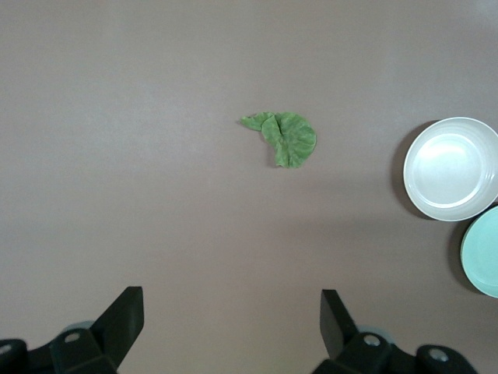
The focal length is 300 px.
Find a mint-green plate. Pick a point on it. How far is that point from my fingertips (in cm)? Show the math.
Where the fingertips would meet: at (232, 304), depth ≈ 16.4 cm
Mint-green plate: at (479, 245), depth ≈ 60.3 cm
Ahead = object depth - fingertip depth = 60.3 - 16.4 = 43.9 cm
Right of the fingertips ≈ 47.1 cm
Down from the fingertips ≈ 4.8 cm
Distance = √(ahead² + right² + down²) = √(43.9² + 47.1² + 4.8²) = 64.6 cm
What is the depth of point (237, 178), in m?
0.59
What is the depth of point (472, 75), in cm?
56.9
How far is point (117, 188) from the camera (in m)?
0.60
